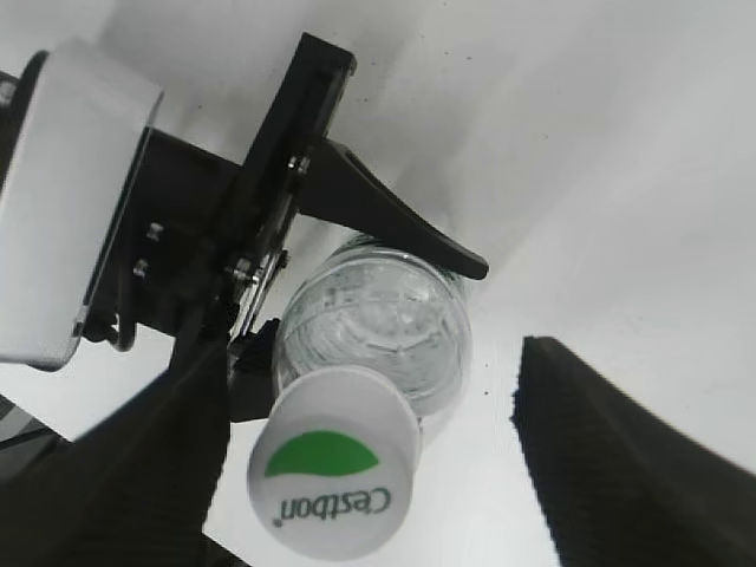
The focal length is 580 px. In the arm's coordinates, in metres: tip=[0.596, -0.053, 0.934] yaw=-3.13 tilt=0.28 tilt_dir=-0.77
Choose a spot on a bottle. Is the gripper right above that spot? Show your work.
Bottle: pixel (376, 313)
Spot straight below the gripper: (375, 383)
Gap right in the image: about -0.009 m
Gap up in the image: about -0.003 m
Image right, in the arm's axes = (cos(yaw), sin(yaw)) = (cos(-3.13), sin(-3.13)) = (-1.000, -0.012)
Image up, in the arm's axes = (-sin(yaw), cos(yaw)) = (0.012, -1.000)
Move = gap right * image right + gap up * image up = -0.009 * (-1.000, -0.012) + (-0.003) * (0.012, -1.000) = (0.009, 0.003) m
Goal = tip + move = (0.596, -0.053) + (0.009, 0.003) = (0.605, -0.050) m
Distance to move = sqrt(0.009^2 + 0.003^2) = 0.009 m
Lined up (within 0.02 m)? 0.009 < 0.02, so yes
